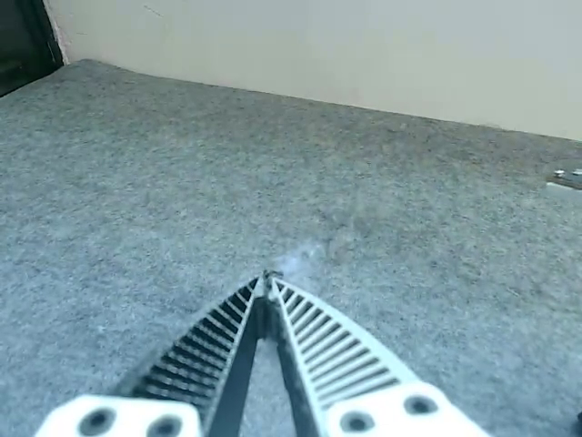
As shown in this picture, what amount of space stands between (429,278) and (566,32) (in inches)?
10.17

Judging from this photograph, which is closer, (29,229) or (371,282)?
(371,282)

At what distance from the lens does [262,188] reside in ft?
1.13

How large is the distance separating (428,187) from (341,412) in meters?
0.30

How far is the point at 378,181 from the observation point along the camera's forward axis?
1.150ft

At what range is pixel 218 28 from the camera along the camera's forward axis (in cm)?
45.0

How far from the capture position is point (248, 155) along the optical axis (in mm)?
382

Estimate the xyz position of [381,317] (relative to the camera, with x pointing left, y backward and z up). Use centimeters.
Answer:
(-5.5, -24.9, -6.0)

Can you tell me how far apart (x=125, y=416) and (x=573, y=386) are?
0.24 metres

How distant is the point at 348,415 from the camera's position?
0.07m

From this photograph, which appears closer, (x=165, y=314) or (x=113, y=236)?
(x=165, y=314)

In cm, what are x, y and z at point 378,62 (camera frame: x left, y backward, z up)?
(-8.9, -41.7, 15.8)

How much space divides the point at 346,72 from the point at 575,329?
312 mm

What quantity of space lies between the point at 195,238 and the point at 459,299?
18.4cm

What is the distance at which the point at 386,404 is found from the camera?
2.94 inches

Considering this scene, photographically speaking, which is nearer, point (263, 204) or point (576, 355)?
point (576, 355)

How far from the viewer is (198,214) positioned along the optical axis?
31.9cm

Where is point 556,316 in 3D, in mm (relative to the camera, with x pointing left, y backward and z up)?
(-162, -250, -60)

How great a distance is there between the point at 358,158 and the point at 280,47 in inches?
6.36

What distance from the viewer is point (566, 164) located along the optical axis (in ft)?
1.22

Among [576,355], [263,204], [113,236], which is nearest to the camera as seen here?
[576,355]

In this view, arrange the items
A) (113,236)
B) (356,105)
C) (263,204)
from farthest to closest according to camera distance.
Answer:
(356,105), (263,204), (113,236)

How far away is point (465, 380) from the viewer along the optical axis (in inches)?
8.68
